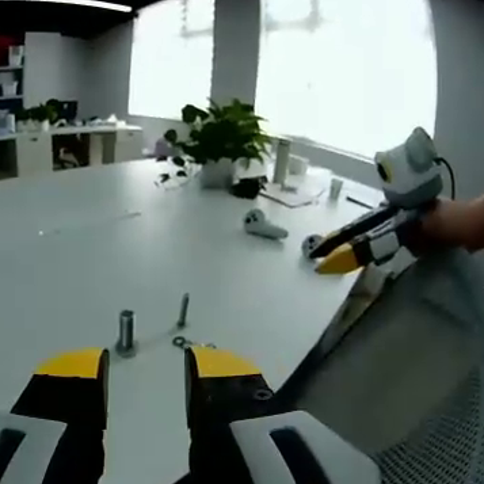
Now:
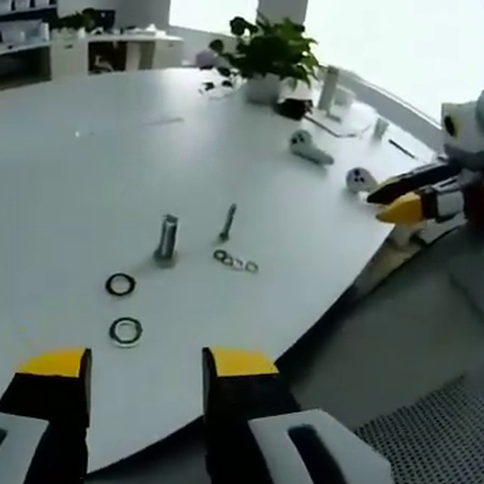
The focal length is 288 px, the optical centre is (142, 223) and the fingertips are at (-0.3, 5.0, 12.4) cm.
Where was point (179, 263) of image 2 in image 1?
[140, 352]
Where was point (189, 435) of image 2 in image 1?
out of view
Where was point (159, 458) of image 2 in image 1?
out of view
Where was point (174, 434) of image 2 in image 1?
out of view
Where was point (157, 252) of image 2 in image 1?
[119, 344]
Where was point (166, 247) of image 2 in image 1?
[125, 339]
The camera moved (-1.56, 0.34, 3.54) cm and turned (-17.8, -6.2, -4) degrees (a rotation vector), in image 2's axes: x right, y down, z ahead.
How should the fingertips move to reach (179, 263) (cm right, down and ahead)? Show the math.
Match in image 1: (140, 352)
Lens distortion: too large to triangulate
Estimated depth ≈ 36.8 cm
Right of the camera = (x − centre x) × depth / focal length = (179 − 142) × 36.8 / 288 = 4.7 cm
Down from the camera = (y − centre y) × depth / focal length = (263 − 223) × 36.8 / 288 = 5.1 cm
From the fingertips = (right, down, depth) − fingertips = (4.7, 5.1, 36.8) − (-0.3, 5.0, 12.4) = (5.0, 0.1, 24.4) cm
Would the fingertips close on that exact spot? no
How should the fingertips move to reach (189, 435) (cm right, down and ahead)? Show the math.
Match in image 1: out of view, so can't triangulate
Estimated depth ≈ 21.4 cm
Right of the camera ≈ 4.3 cm
Down from the camera ≈ 20.0 cm
From the fingertips = (right, down, depth) − fingertips = (4.3, 20.0, 21.4) − (-0.3, 5.0, 12.4) = (4.6, 15.0, 9.0) cm
Would the fingertips close on that exact spot? no
